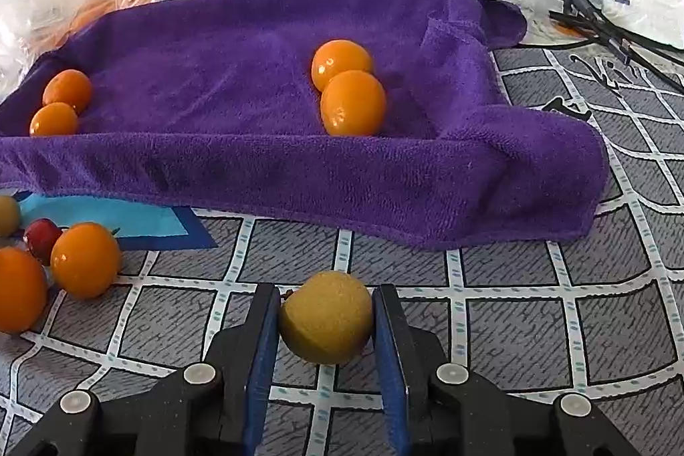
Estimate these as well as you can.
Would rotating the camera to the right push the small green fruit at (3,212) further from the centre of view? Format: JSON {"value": "yes"}
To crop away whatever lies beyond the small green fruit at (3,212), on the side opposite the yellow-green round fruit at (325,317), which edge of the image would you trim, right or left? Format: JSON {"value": "left"}
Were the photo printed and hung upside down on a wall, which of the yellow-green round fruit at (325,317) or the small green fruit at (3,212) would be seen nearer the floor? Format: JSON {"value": "the small green fruit"}
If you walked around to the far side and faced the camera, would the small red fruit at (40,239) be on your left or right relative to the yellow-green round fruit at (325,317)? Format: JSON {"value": "right"}
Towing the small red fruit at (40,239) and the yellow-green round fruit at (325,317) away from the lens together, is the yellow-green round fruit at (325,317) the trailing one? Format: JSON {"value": "yes"}
